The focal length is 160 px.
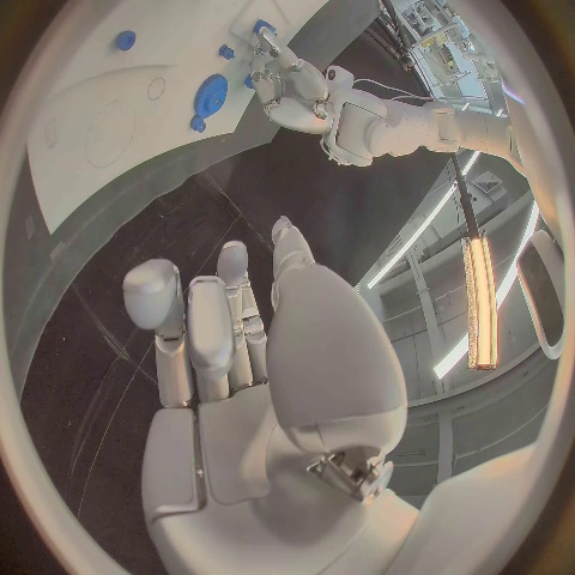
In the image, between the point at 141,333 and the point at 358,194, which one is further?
the point at 358,194

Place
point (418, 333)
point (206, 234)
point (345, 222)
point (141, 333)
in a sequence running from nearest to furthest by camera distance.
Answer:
point (141, 333), point (206, 234), point (345, 222), point (418, 333)

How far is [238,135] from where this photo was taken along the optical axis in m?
0.349

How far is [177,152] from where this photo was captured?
20.0cm

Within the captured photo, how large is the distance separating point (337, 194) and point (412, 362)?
2490 mm

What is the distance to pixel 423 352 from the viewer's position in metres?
1.910

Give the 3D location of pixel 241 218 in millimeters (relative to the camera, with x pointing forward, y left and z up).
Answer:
(909, 242, 325)

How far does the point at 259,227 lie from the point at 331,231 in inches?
19.68

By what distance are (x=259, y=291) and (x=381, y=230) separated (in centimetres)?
99.6

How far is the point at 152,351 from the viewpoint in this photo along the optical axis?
0.515 m

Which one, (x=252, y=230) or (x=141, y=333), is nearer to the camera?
(x=141, y=333)

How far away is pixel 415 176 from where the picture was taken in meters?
0.890

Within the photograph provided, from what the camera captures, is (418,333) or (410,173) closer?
(410,173)

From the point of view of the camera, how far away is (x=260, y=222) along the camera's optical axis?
0.958 m

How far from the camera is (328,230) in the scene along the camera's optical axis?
108.1 centimetres

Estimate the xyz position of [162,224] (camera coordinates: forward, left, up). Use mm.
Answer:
(601, 550, 230)

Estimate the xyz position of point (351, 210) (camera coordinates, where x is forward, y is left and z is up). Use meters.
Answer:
(1.014, -0.477, 0.426)

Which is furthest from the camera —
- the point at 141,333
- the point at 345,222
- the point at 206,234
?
the point at 345,222

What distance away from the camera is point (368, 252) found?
1.186 m

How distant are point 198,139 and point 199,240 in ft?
1.908

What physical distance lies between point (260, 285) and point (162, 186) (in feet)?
2.402

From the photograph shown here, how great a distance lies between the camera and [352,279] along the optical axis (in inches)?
51.08

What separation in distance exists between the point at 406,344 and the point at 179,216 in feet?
10.451
